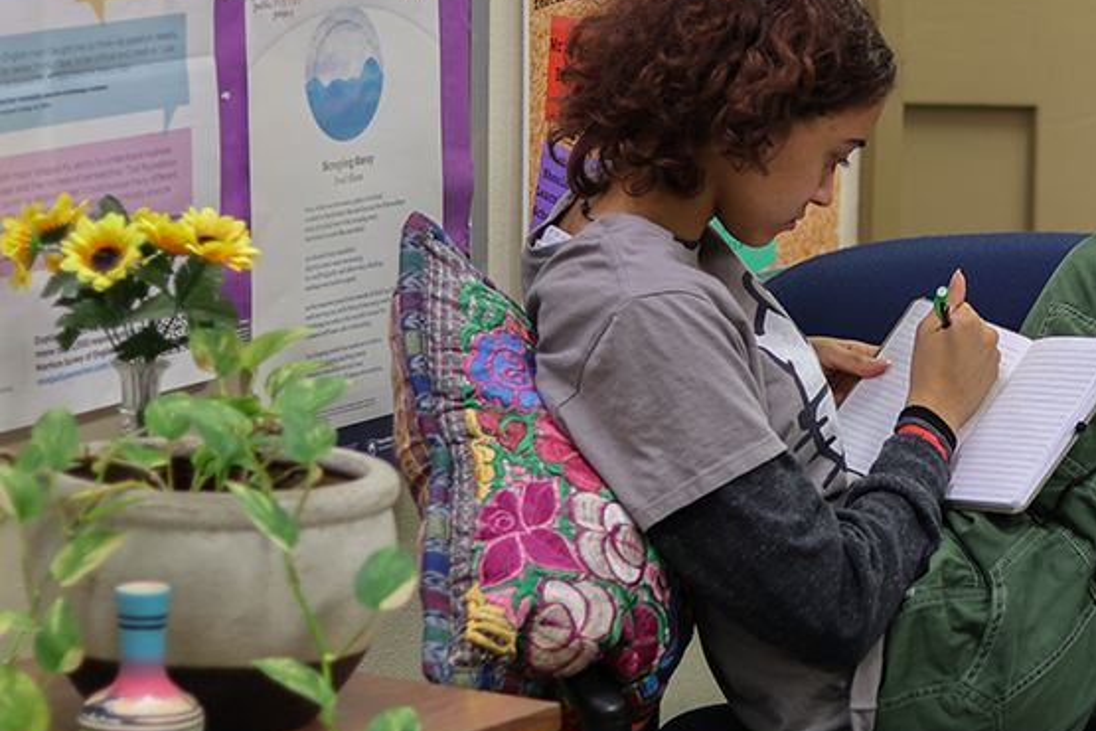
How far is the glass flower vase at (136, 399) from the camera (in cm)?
416.3
